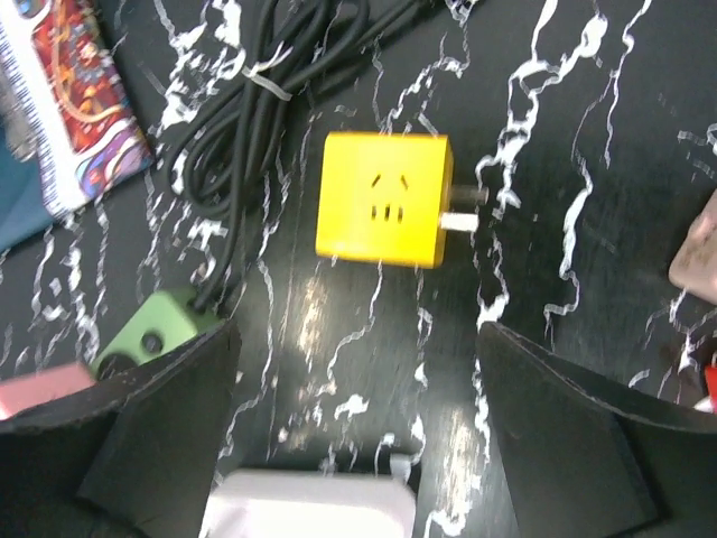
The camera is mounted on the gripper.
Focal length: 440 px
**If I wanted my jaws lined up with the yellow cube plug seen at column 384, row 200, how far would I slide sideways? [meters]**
0.012 meters right

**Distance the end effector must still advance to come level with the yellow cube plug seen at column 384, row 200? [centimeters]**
about 7.8 centimeters

